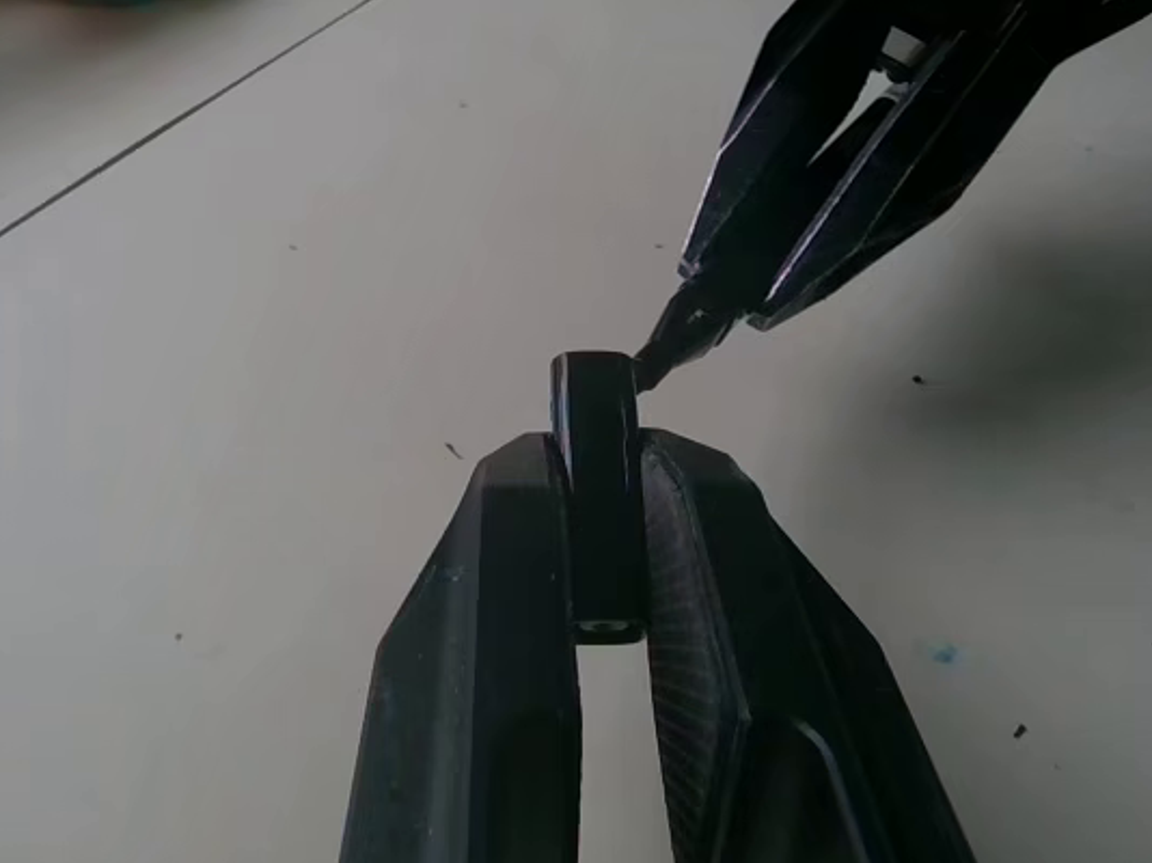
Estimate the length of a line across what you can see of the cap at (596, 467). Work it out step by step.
Actual size: about 3.3 cm
Endpoints: (590, 353), (606, 644)
Size in the image = sqrt((606 - 590)^2 + (644 - 353)^2) = 291 px
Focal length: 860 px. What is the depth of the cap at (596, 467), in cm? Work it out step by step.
Distance = focal length * actual size / size in the image = 860 * 3.3 / 291 = 9.8 cm
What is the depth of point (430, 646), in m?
0.066
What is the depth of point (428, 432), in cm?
14.1
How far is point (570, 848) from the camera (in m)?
0.061
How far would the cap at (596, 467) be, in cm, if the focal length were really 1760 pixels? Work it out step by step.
Distance = focal length * actual size / size in the image = 1760 * 3.3 / 291 = 20.0 cm
